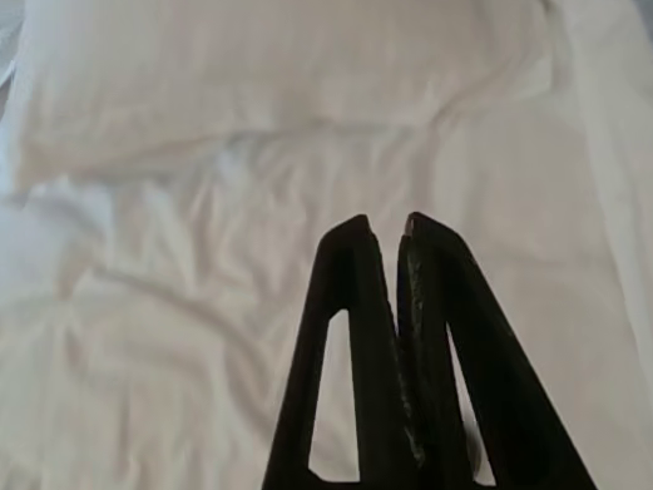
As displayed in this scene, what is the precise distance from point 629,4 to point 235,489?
1.448 feet

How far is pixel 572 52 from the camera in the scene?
619mm

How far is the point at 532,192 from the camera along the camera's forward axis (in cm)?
61.2

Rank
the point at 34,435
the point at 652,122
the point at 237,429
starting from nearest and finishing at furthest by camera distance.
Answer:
the point at 652,122 < the point at 237,429 < the point at 34,435

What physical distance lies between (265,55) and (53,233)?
0.884 feet

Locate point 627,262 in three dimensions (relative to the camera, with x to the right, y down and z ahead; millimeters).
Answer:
(202, 12, 540)

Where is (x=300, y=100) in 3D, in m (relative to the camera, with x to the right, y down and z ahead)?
(-0.023, -0.119, 0.673)

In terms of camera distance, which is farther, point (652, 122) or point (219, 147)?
point (219, 147)

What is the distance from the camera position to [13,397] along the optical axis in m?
0.70

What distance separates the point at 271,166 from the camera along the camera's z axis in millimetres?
696

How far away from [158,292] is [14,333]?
0.487 ft

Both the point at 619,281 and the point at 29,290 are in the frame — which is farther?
the point at 29,290

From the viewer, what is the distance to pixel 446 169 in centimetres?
64.4

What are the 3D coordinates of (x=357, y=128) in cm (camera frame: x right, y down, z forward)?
(2.6, -9.8, 68.4)

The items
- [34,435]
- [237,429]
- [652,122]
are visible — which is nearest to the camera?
[652,122]

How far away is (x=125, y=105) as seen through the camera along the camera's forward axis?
675 millimetres

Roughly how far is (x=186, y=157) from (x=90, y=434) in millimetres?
253

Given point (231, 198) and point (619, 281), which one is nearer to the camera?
point (619, 281)

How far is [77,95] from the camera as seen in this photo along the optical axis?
0.67 metres

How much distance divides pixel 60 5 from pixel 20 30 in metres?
0.07

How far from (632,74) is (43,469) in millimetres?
546

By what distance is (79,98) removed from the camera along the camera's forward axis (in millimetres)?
672

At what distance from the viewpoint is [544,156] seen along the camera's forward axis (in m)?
0.62
